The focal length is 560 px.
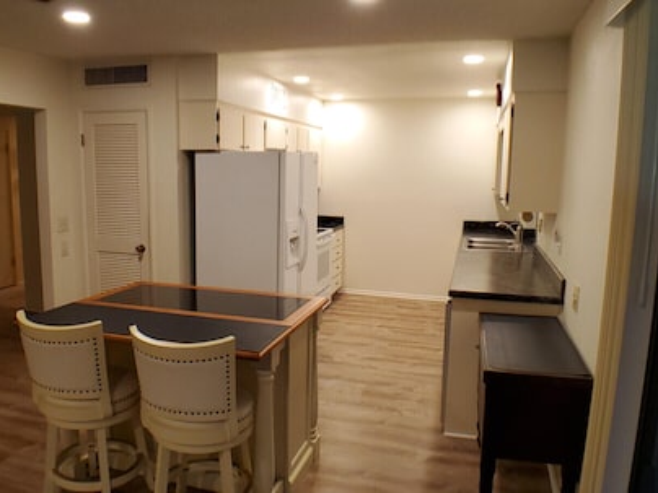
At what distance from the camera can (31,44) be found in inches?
147

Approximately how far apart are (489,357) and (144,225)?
2978 mm

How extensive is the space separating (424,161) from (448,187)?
16.3 inches

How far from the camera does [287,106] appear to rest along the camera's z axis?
5606 mm

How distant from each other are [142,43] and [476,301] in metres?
2.70

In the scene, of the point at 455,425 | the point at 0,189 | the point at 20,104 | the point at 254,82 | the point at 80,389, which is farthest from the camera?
the point at 0,189

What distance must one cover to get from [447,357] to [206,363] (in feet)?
5.69

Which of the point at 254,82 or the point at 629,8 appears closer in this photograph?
the point at 629,8

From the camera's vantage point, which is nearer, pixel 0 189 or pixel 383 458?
pixel 383 458

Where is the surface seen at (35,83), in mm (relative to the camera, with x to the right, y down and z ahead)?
(-2198, -1217, 4061)

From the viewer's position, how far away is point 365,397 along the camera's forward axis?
3.83 meters

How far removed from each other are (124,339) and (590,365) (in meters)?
1.87

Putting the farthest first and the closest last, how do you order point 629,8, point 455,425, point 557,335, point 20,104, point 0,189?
point 0,189, point 20,104, point 455,425, point 557,335, point 629,8

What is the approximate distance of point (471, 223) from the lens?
6545 millimetres

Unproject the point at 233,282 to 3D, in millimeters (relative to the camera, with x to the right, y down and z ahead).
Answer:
(-727, 272, 4214)

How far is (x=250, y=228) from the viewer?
13.5ft

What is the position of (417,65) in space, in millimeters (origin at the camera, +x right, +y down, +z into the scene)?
(711, -1461, 4574)

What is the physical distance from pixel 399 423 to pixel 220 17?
258 centimetres

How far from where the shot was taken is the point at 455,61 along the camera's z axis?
4.37 metres

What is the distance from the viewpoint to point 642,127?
5.76ft

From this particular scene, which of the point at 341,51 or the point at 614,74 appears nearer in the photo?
the point at 614,74

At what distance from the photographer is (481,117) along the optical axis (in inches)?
252

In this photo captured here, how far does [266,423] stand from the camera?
2.29 metres
